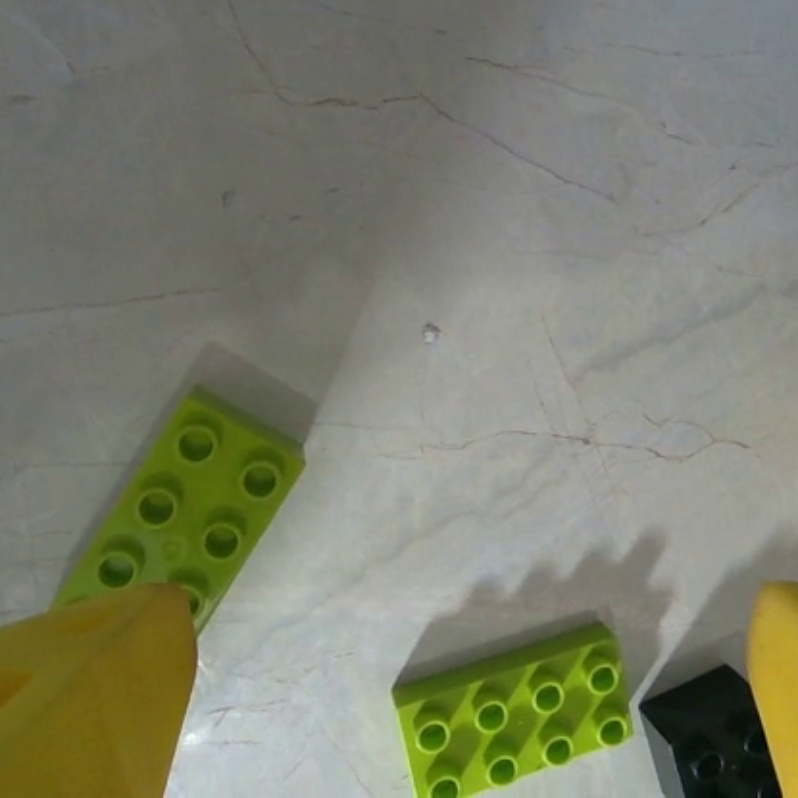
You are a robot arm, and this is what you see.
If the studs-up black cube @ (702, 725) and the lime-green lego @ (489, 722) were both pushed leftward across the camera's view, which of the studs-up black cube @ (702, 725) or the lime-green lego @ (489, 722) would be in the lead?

the lime-green lego

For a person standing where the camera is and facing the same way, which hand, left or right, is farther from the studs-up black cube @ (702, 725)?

left

